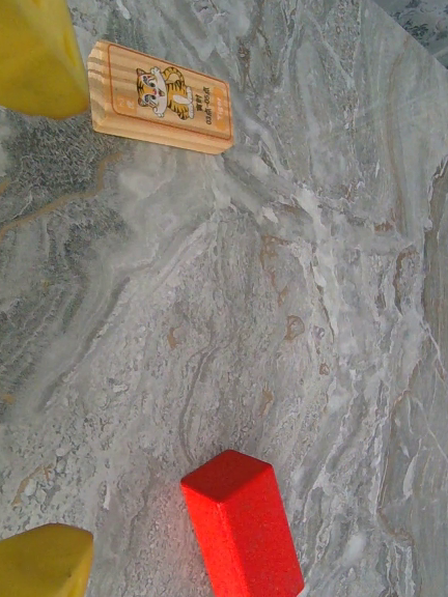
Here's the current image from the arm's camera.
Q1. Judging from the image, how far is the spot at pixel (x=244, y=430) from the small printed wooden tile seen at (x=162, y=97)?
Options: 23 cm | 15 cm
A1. 15 cm

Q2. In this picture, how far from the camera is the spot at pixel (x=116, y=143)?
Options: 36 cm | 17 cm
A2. 17 cm

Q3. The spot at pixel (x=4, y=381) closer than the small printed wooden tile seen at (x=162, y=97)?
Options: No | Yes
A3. Yes

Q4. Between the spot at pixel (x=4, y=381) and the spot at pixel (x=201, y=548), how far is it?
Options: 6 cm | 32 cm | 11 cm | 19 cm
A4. 11 cm

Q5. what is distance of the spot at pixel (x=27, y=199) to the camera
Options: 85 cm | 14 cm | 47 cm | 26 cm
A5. 14 cm

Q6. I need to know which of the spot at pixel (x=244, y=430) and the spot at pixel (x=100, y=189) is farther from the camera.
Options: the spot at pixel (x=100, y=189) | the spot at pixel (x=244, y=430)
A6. the spot at pixel (x=244, y=430)

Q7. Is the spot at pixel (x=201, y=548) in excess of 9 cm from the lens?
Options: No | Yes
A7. Yes

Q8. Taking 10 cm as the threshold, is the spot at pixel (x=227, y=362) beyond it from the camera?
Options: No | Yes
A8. Yes

